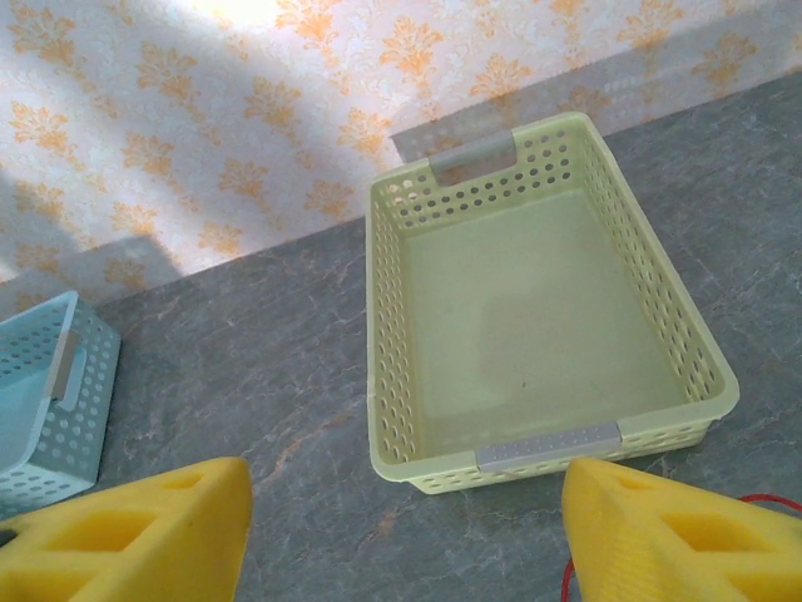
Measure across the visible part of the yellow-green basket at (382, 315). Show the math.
Real size ≈ 20.8 cm
Edges: (367, 329), (675, 270)
Size in pixels = √((675 − 367)² + (329 − 270)²) = 314 px
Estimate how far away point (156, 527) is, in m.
0.066
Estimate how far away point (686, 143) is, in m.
0.477
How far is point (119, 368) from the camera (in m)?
0.564
